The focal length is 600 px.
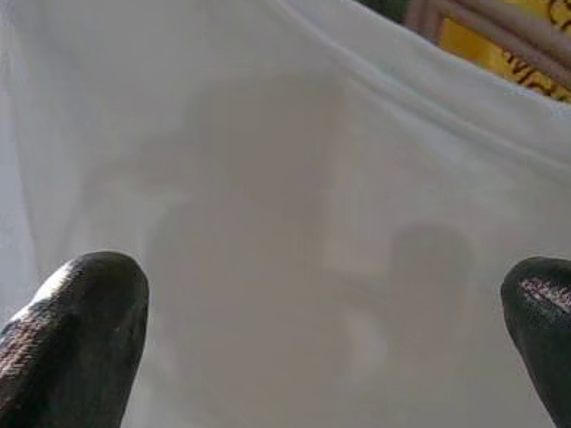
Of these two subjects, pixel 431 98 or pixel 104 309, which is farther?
pixel 431 98

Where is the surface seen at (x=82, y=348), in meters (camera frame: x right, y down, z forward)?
(-0.025, 0.017, 0.073)

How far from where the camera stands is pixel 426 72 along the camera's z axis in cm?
14.8

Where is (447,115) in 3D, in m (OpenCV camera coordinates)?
(0.041, -0.025, 0.149)

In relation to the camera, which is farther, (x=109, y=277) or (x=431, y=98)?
(x=431, y=98)

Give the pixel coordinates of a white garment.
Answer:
(337,348)

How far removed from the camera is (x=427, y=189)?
0.164 metres

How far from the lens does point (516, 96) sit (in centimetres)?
13.6

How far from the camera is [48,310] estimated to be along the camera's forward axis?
7.6 centimetres

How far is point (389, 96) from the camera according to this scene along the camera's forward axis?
0.159 meters

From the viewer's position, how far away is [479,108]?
142 mm

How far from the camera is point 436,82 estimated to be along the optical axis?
0.484 feet

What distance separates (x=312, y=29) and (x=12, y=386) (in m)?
0.133

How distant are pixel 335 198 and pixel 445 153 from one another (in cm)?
4.4

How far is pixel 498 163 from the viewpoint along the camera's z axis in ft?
0.477

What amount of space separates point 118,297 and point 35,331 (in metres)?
0.017

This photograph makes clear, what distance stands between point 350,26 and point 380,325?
0.093 meters
